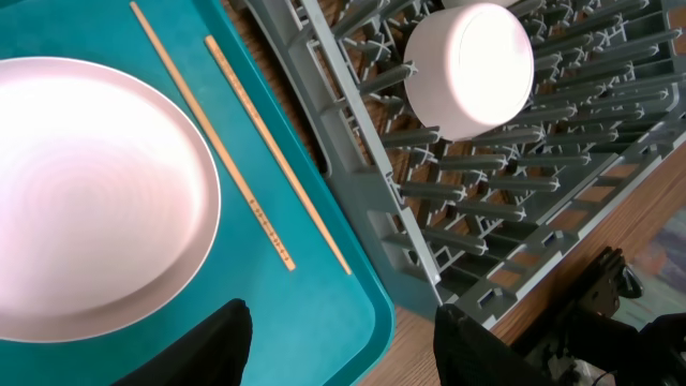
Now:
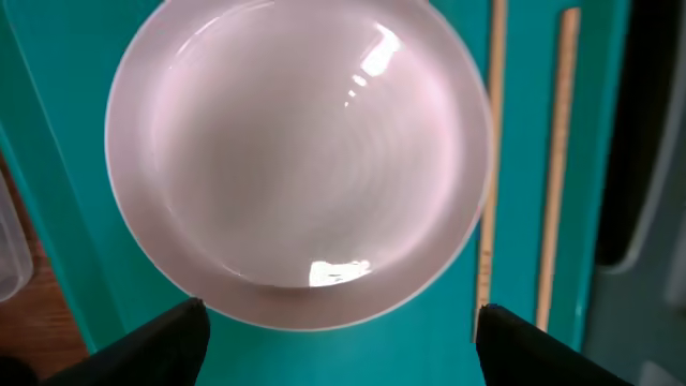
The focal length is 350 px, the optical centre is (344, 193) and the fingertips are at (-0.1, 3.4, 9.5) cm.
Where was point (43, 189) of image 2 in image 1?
out of view
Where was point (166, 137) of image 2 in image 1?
out of view
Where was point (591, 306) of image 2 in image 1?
[338, 201]
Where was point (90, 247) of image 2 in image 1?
out of view
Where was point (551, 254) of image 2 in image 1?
[294, 181]
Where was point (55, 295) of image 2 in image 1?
out of view
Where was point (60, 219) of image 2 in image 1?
out of view
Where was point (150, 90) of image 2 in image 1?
out of view
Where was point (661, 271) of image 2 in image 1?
[337, 159]
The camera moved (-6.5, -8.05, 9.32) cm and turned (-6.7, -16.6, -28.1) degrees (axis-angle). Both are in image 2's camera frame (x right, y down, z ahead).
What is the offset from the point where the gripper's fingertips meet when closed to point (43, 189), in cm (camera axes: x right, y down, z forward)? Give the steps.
Match in image 1: out of view, so can't triangulate
Depth by eye ≈ 17.8 cm
Right of the camera ≈ -15.5 cm
Down from the camera ≈ -0.2 cm
From the fingertips = (right, down, depth) − fingertips = (-15.5, -0.2, 17.8) − (-0.1, 3.4, 9.5) = (-15.4, -3.6, 8.3) cm
Between the fingers? no
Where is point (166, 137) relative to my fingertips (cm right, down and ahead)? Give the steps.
Match in image 1: out of view, so can't triangulate
Depth by eye ≈ 17.7 cm
Right of the camera = (x − centre x) × depth ÷ focal length = (166 − 344) × 17.7 ÷ 350 = -9.0 cm
Down from the camera = (y − centre y) × depth ÷ focal length = (137 − 193) × 17.7 ÷ 350 = -2.8 cm
From the fingertips = (right, down, depth) − fingertips = (-9.0, -2.8, 17.7) − (-0.1, 3.4, 9.5) = (-8.9, -6.2, 8.2) cm
Between the fingers? no
